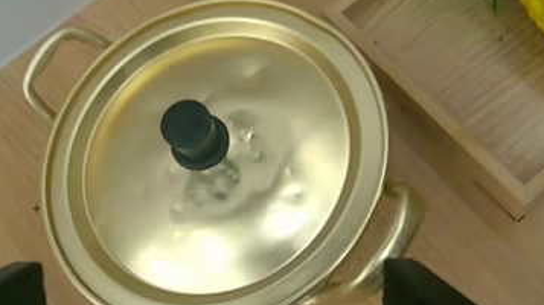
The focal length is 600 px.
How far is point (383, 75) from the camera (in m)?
0.338
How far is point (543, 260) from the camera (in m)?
0.297
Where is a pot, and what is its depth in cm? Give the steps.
Position in the image: (212, 162)
Endpoints: (43, 199), (387, 132)
Size in pixels = √((387 − 43)² + (199 − 132)²) = 350 px
True size ≈ 16.5 cm
Depth = focal length × true size / size in pixels = 600 × 16.5 / 350 = 28.3 cm
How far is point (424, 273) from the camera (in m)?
0.107
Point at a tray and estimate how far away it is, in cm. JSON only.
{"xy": [464, 63], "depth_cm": 34.1}
